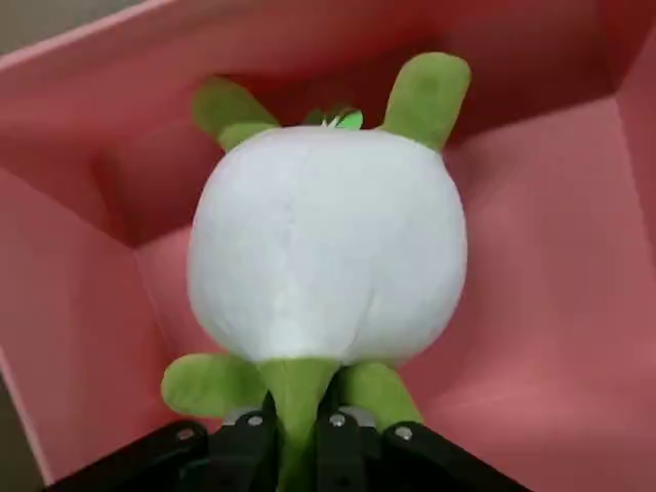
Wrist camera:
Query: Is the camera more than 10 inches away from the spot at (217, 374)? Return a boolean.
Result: false
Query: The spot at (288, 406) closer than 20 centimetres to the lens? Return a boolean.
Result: true
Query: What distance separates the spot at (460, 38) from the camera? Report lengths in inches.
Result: 8.6 inches
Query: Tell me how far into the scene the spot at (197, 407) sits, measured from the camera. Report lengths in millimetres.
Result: 143 millimetres
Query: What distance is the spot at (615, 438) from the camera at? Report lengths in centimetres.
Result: 19.3 centimetres
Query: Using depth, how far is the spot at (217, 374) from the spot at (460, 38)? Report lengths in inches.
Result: 8.4 inches
